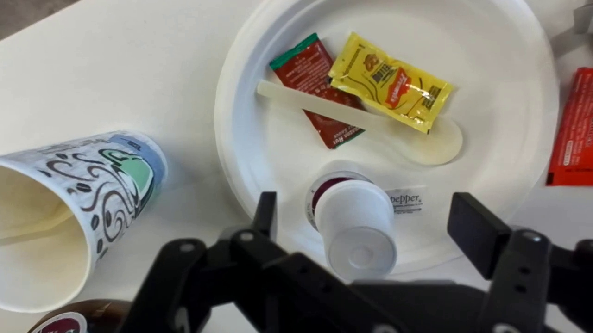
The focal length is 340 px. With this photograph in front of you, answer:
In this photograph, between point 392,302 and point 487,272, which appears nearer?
point 392,302

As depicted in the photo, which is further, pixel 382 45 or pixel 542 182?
pixel 542 182

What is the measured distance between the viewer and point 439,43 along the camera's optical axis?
22.3 centimetres

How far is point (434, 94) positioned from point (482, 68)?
3.4 centimetres

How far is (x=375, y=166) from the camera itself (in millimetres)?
256

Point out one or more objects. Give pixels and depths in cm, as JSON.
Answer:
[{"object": "top pod", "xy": [358, 217], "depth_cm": 17.5}, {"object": "plate", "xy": [500, 116], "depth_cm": 23.2}]

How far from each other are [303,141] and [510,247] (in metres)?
0.166

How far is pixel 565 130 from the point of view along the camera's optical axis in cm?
23.9

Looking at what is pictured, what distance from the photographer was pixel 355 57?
0.224 m

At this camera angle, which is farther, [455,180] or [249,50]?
[455,180]

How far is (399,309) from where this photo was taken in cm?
8.6

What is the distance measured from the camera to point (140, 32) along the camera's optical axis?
0.784ft

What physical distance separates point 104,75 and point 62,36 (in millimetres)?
38

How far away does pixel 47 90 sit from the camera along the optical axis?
258 mm

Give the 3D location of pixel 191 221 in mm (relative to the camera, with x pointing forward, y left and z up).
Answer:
(286, 91, -45)

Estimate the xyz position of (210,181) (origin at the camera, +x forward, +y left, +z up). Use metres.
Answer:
(0.272, 0.071, -0.011)

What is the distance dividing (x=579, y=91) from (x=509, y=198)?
84 mm

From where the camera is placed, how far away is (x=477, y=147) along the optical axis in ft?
0.799
